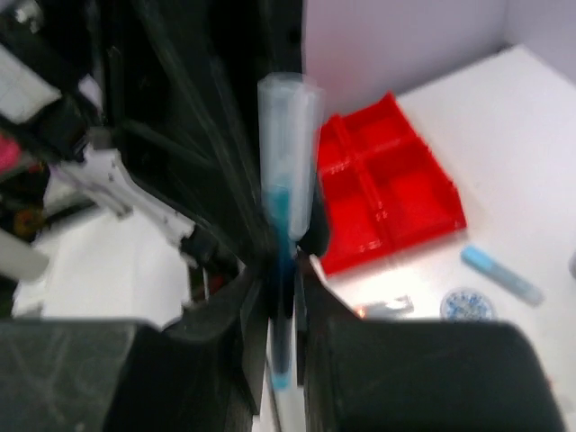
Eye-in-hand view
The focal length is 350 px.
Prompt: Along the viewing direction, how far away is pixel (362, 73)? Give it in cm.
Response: 79.4 centimeters

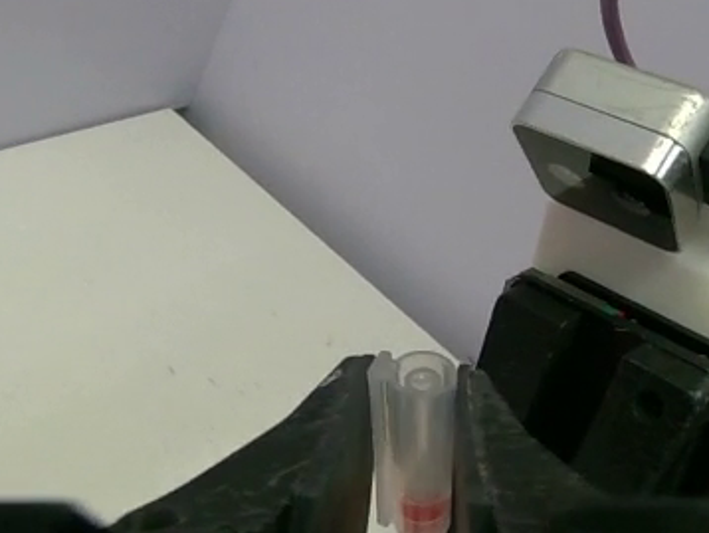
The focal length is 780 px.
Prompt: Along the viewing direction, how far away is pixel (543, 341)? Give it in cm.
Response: 19.1 centimeters

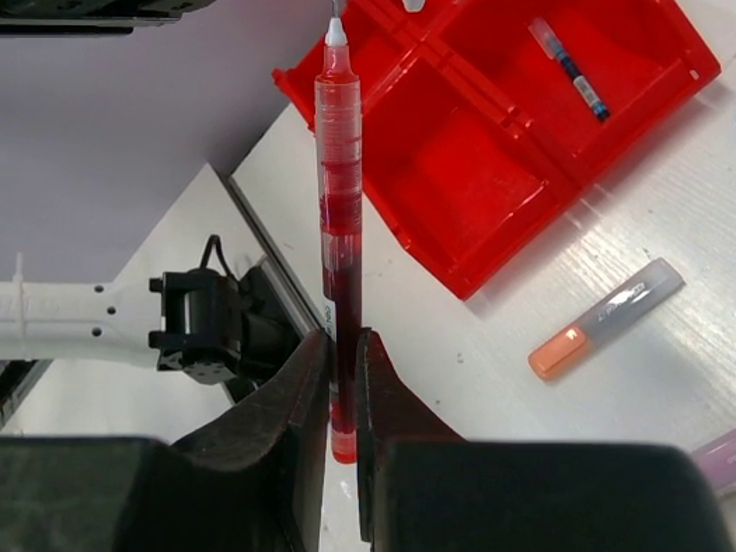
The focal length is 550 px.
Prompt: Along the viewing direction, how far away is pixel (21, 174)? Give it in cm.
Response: 61.0 centimeters

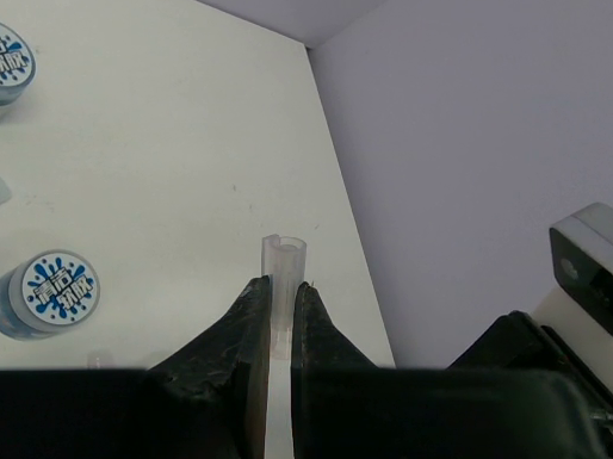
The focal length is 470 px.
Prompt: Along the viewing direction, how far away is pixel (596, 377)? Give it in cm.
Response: 19.1 centimeters

